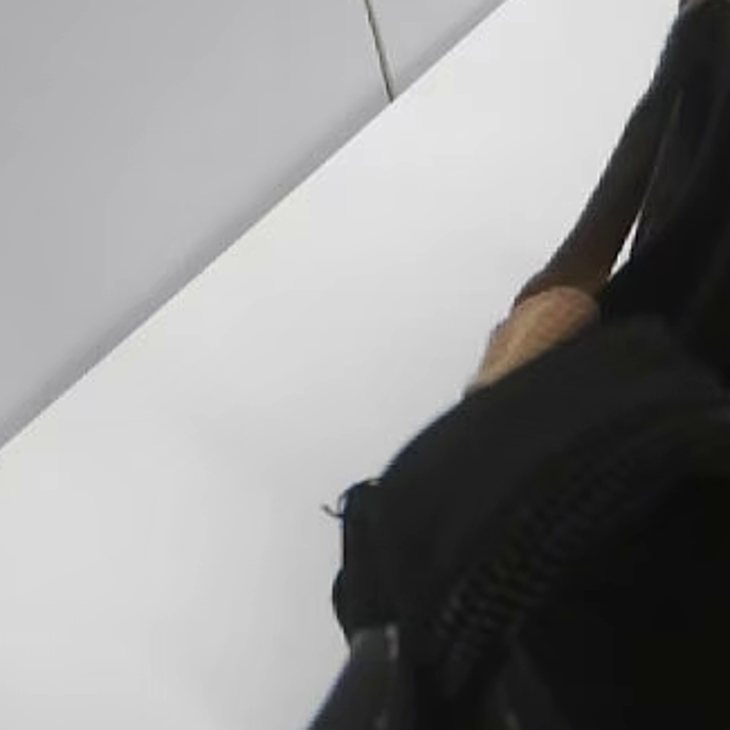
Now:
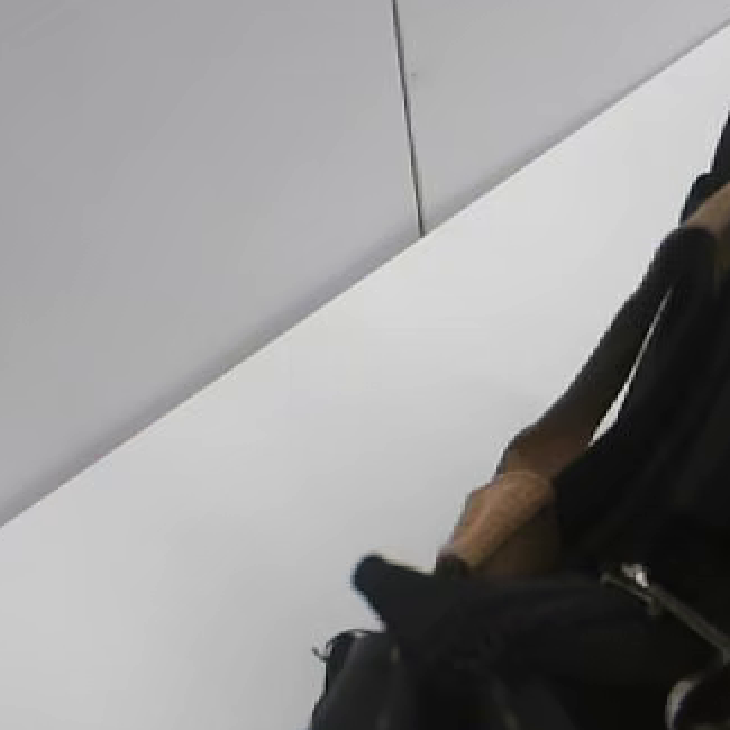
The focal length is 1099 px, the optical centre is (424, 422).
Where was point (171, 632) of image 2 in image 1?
[176, 553]
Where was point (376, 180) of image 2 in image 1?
[333, 42]
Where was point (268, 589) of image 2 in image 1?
[274, 495]
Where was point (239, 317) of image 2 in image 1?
[205, 212]
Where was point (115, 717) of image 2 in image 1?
[127, 649]
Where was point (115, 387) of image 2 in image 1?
[81, 303]
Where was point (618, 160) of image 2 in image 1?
out of view
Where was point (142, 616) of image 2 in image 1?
[143, 541]
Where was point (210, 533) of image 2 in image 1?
[204, 445]
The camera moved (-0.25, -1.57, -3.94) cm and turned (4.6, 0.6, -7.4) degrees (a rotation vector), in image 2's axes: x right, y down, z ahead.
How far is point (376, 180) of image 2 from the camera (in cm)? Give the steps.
Match in image 1: (333, 42)
Lens distortion: small
Corrected for the turn = (333, 42) rotated by (-4.6, -0.6, 7.4) degrees = (367, 129)
Shift in y = 129 - 180 = -51 px
Pixels from centre = 129 - 422 = -293 px
Depth = (focal length * move down - pixels from centre * move ahead) / shift = (1099 * (-1.57) - (-293) * (-3.94)) / (-51) = (-1725.43 - 1154.42) / (-51) = -2879.85 / (-51) = 56.5 cm
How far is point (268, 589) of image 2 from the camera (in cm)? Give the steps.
Match in image 1: (274, 495)
Lens distortion: small
Corrected for the turn = (274, 495) rotated by (-4.6, -0.6, 7.4) degrees = (247, 563)
Shift in y = 563 - 589 = -26 px
Pixels from centre = 563 - 422 = 141 px
Depth = (focal length * move down - pixels from centre * move ahead) / shift = (1099 * (-1.57) - 141 * (-3.94)) / (-26) = (-1725.43 - (-555.54)) / (-26) = -1169.89 / (-26) = 45.0 cm
